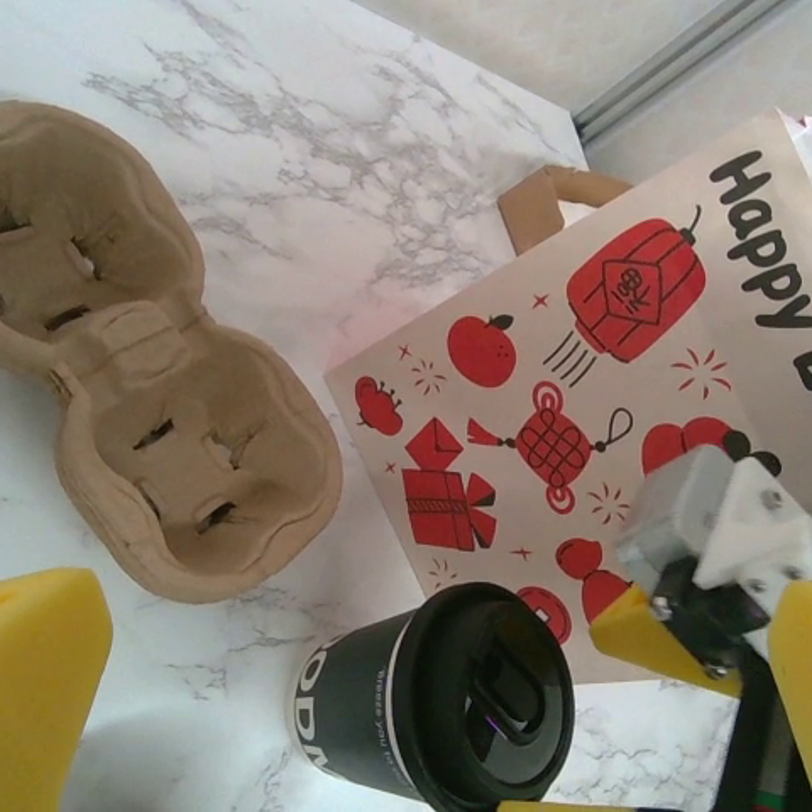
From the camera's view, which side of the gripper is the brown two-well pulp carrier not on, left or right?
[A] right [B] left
[A]
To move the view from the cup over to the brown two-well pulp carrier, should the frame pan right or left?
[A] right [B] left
[B]
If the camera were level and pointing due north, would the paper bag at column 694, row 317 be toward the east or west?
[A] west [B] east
[B]
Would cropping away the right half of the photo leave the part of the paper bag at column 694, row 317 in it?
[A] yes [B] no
[B]
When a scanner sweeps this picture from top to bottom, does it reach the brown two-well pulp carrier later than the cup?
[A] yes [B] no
[B]
